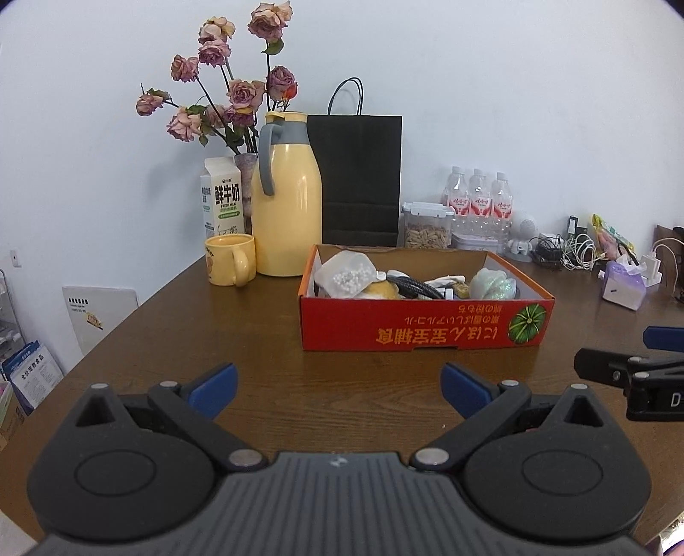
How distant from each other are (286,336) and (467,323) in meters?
0.23

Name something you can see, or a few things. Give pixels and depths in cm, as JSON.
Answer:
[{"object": "table", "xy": [214, 342], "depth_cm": 38.6}]

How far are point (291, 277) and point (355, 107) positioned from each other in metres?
0.46

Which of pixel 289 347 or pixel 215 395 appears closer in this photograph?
pixel 215 395

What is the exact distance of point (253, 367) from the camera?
0.34 metres

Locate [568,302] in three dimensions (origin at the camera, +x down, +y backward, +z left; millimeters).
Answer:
(34, -513, -452)

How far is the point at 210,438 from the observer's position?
0.07 m

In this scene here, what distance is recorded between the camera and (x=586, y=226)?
2.531 ft

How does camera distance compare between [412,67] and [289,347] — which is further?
[412,67]

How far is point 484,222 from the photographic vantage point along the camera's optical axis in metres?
0.75

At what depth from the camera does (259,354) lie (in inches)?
14.32

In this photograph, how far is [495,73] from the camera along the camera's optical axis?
0.65m

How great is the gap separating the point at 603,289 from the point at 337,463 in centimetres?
75.7

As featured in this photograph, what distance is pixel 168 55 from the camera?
0.65 m

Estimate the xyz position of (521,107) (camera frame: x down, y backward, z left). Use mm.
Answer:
(-488, -677, -500)

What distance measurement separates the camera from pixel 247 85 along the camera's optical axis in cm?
50.8

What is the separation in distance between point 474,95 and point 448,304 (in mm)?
659

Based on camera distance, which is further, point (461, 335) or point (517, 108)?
point (517, 108)
